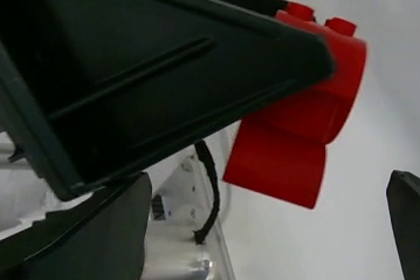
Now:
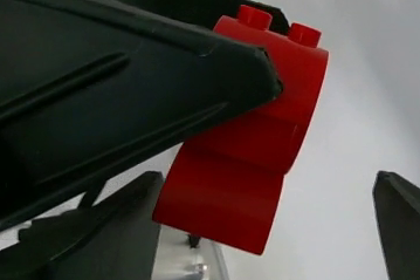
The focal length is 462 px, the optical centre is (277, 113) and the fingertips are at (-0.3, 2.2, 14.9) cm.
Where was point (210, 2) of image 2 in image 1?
[251, 0]
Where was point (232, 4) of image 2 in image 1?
[271, 2]
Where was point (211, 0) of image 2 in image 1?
out of view
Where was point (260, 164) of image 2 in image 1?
[309, 136]
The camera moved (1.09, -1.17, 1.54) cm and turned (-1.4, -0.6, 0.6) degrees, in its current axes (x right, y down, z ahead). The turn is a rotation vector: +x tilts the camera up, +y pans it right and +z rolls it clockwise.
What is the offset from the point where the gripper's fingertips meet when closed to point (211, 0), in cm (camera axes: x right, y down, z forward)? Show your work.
Match in image 1: out of view, so can't triangulate
Estimated depth: about 17.2 cm
Right of the camera = (x - centre x) * depth / focal length = (211 - 277) * 17.2 / 462 = -2.5 cm
Down from the camera = (y - centre y) * depth / focal length = (0 - 113) * 17.2 / 462 = -4.2 cm
From the fingertips = (right, down, depth) - fingertips = (-2.5, -4.2, 17.2) - (-0.3, 2.2, 14.9) = (-2.2, -6.4, 2.3) cm
Would the fingertips close on that exact spot? no
